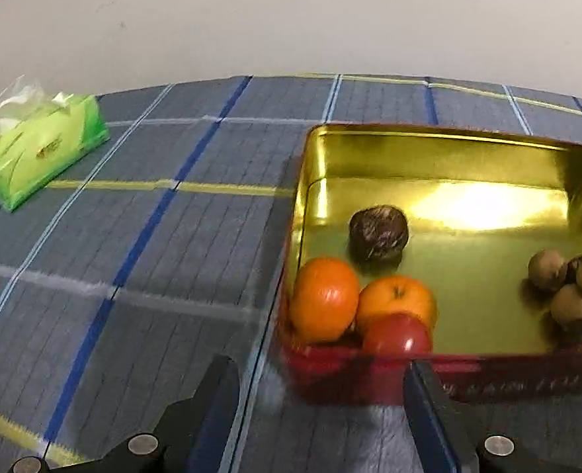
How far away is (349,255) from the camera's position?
0.836 feet

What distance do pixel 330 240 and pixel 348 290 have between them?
7.7 centimetres

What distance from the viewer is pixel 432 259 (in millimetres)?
246

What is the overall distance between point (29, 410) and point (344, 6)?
1.921 feet

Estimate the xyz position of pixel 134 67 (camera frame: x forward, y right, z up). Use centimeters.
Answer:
(61.4, -26.7, 28.7)

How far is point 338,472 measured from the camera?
0.533ft

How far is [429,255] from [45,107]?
1.212 feet

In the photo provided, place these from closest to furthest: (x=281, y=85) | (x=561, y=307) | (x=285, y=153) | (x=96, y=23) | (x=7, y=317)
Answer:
(x=561, y=307)
(x=7, y=317)
(x=285, y=153)
(x=281, y=85)
(x=96, y=23)

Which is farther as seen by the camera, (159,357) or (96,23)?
(96,23)

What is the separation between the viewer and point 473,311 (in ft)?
0.707

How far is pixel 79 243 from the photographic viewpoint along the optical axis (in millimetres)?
288

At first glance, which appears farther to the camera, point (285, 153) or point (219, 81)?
point (219, 81)

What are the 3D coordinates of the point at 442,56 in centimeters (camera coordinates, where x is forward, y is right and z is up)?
(54.0, 22.2, 27.4)

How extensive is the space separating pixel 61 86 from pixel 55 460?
693mm

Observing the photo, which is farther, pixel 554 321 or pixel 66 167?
pixel 66 167

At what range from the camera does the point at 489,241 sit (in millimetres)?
253

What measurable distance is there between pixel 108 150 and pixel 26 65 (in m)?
0.464

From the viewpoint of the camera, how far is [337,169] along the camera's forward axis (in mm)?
302

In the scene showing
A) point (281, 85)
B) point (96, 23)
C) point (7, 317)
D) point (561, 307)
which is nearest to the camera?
point (561, 307)

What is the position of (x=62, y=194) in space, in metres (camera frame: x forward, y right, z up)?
(0.340, -0.216, 0.042)

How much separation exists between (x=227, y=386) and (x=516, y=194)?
0.277 m

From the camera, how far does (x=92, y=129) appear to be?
377 millimetres

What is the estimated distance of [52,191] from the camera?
34.7 centimetres
